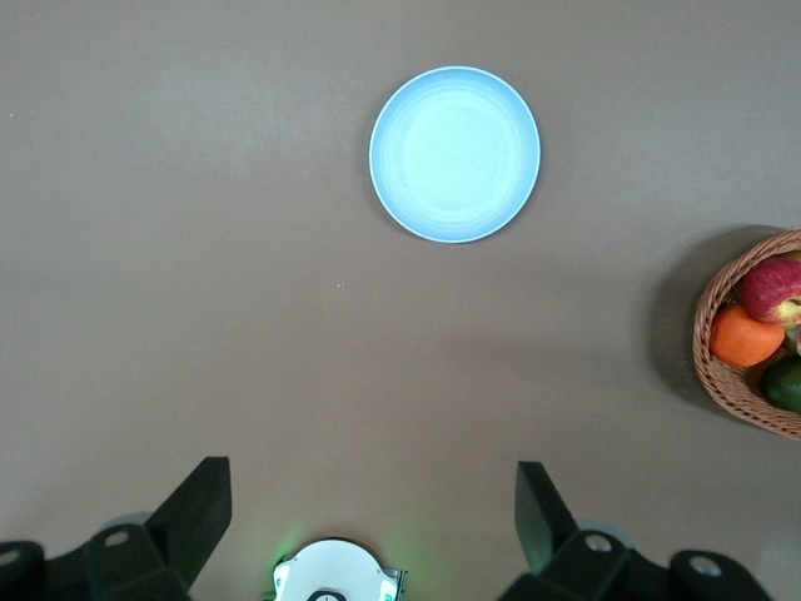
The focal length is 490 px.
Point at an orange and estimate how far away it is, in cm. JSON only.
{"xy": [744, 341], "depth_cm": 55.2}
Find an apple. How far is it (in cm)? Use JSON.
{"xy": [771, 284], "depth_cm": 51.0}
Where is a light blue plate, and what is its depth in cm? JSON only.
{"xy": [454, 144], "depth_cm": 58.0}
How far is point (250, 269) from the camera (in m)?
0.632
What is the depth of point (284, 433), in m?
0.689
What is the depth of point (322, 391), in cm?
67.0
